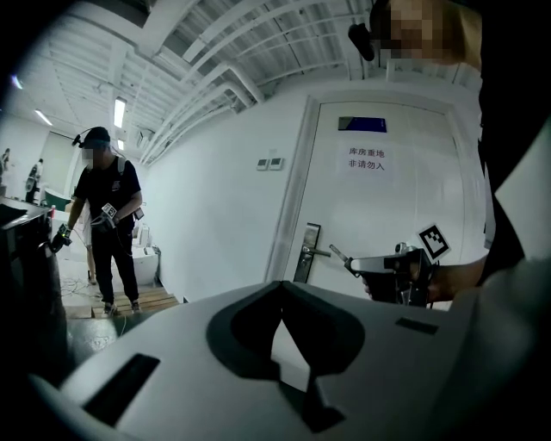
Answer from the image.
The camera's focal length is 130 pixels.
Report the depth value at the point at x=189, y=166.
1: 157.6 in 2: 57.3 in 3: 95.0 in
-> 2
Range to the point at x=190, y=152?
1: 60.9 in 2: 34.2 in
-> 1
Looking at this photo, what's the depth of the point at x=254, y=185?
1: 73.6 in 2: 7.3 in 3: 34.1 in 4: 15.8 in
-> 3
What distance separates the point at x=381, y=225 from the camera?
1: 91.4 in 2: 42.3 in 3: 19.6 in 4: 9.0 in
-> 3
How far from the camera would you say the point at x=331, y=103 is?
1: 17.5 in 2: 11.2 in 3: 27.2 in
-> 3
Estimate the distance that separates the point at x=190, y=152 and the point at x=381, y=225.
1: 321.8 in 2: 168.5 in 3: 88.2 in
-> 3
